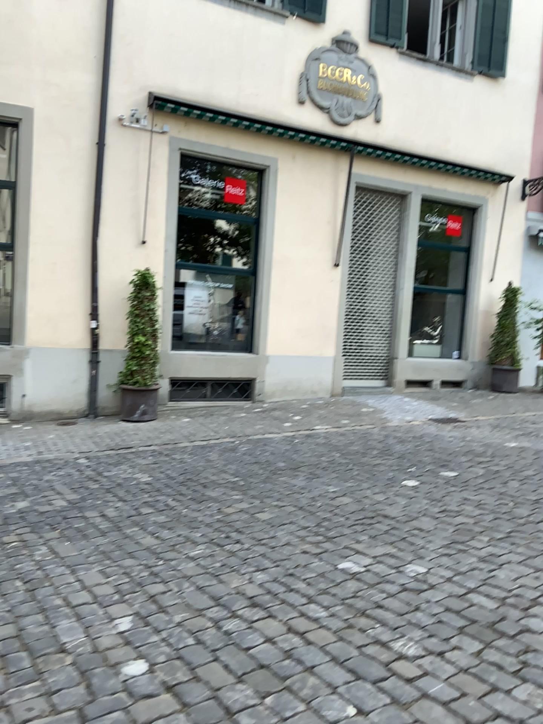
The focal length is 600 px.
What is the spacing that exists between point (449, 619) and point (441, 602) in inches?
6.7

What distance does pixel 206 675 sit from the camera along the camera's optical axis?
233cm

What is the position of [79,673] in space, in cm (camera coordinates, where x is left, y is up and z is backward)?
(77, -124, -237)

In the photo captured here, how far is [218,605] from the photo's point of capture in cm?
292

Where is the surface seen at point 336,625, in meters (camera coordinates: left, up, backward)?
(-0.29, -1.20, -2.70)

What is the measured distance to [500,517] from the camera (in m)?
4.19

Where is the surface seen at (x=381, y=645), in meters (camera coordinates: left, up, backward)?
(-0.46, -1.21, -2.53)

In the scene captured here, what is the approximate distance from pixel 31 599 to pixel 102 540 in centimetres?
85

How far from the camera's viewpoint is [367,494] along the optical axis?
4.77 metres

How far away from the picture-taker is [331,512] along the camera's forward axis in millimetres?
4367

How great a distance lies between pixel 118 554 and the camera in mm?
3619

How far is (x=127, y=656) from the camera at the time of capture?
97.6 inches

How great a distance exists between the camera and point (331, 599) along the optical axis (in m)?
2.96

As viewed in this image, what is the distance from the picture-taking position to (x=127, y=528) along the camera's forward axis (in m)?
4.08
